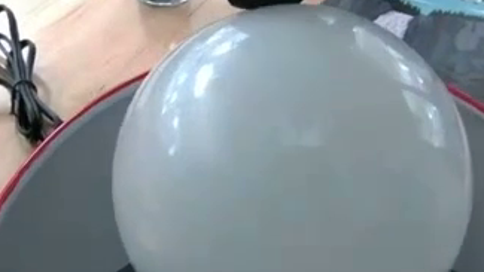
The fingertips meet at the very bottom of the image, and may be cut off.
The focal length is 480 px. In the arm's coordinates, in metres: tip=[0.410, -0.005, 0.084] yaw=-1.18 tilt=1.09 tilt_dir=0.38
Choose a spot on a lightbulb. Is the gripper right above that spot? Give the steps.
Lightbulb: pixel (289, 180)
Where the gripper would land: (282, 267)
Offset right in the picture ≈ -0.004 m
Offset up in the picture ≈ -0.015 m (as if seen from straight overhead; perspective puts the point's pixel above the landing spot)
Picture right, in the arm's axes = (cos(yaw), sin(yaw)) = (cos(-1.18), sin(-1.18)) = (0.381, -0.925)
Picture up, in the arm's axes = (-sin(yaw), cos(yaw)) = (0.925, 0.381)
Move = offset right · picture right + offset up · picture up = -0.004 · (0.381, -0.925) + (-0.015) · (0.925, 0.381) = (-0.015, -0.002) m
Goal = tip + move = (0.410, -0.005) + (-0.015, -0.002) = (0.395, -0.007) m
Length of the move = √((-0.015)² + (-0.002)²) = 0.015 m
Lined up (within 0.02 m)? 0.015 < 0.02, so yes
